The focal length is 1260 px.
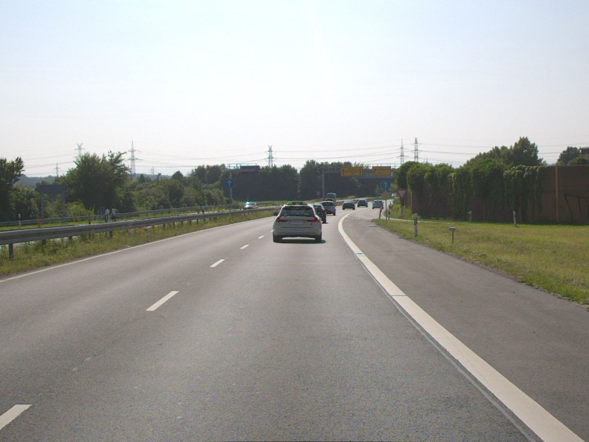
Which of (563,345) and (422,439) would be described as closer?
(422,439)

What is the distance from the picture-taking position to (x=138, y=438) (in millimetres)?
8280

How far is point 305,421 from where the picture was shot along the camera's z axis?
29.5 feet

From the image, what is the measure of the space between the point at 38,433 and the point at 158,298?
39.5ft

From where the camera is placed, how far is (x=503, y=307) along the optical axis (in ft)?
62.9

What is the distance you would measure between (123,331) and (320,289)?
8107 millimetres

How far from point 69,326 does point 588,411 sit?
8.40 m

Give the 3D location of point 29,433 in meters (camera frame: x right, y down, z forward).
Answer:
(-1.77, 1.41, 8.43)

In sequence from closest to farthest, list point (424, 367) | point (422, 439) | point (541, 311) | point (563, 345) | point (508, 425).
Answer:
point (422, 439), point (508, 425), point (424, 367), point (563, 345), point (541, 311)

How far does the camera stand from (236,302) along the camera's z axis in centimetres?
1968

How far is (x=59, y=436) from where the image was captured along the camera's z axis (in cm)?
839

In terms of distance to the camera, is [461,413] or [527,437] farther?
[461,413]

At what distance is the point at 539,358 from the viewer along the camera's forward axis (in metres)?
12.8

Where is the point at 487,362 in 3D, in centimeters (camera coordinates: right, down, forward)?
(188, 138, 1231)

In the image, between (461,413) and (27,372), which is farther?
(27,372)

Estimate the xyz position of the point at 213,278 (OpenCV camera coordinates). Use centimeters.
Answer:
(-168, 119, 2620)

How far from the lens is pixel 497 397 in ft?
33.1

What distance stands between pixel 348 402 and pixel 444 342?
4441mm

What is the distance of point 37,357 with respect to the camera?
41.6ft

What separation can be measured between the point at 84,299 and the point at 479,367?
32.6ft

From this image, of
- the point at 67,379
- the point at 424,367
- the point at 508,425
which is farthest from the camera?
the point at 424,367

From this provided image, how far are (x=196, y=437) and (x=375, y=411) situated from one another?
1.58 m

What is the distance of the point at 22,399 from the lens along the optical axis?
9.91m
